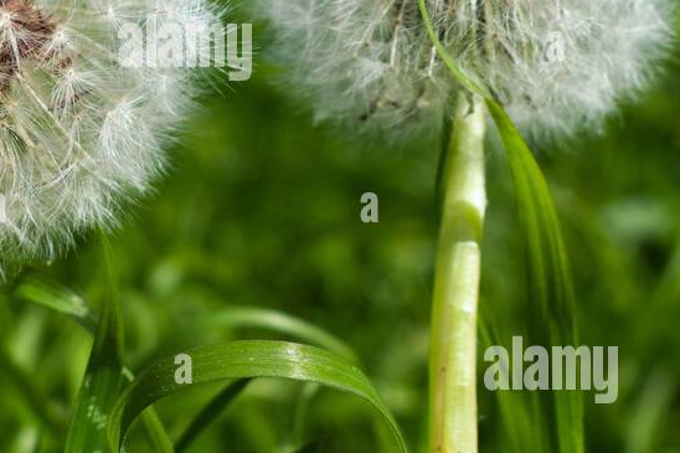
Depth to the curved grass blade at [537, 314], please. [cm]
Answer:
16.2 cm
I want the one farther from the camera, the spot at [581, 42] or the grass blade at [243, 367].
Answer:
the spot at [581, 42]
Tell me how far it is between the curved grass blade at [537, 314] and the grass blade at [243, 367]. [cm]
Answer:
3.3 cm
